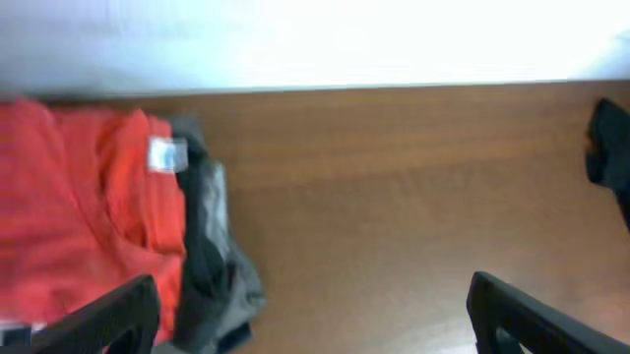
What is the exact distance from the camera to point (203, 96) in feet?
1.495

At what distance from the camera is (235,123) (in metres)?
0.457

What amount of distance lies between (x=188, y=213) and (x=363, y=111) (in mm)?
316

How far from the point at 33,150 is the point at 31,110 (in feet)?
0.129

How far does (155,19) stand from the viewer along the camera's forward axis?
0.317 m

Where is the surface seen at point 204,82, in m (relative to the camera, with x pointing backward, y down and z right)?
(-0.436, -0.131, -0.153)

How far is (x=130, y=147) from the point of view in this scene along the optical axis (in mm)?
300

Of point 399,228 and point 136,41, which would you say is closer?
point 136,41

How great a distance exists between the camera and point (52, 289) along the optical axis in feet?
0.801

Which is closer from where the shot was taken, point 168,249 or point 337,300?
point 168,249

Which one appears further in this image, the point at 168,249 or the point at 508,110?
the point at 508,110

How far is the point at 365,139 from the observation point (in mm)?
506

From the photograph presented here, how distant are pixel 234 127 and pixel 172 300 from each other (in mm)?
245

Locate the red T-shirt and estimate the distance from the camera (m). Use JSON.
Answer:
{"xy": [69, 216], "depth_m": 0.275}

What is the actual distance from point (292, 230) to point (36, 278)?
264mm

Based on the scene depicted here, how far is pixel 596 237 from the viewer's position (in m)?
0.572

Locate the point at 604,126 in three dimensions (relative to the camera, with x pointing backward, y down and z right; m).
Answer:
(-0.650, -0.105, 0.594)

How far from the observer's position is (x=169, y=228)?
29.3 centimetres
